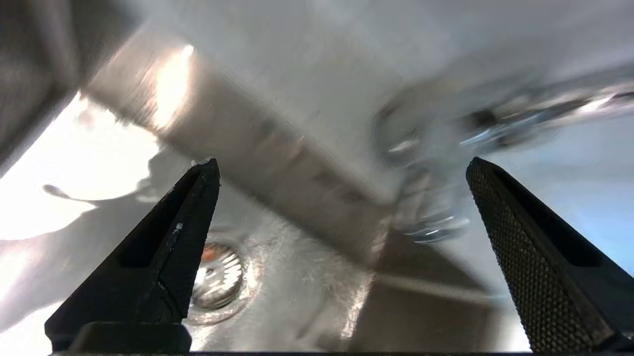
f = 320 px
farther target (point <155, 140>, point <91, 16>) = Point <155, 140>.
point <57, 25> or the drain seen at <218, 276> nearer camera = Point <57, 25>.
sensor-to-point <85, 72> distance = 30.1 centimeters.
point <244, 289> rearward offset from point <593, 263> = 36.5 centimeters.
point <206, 303> range from camera = 41.4 centimeters.
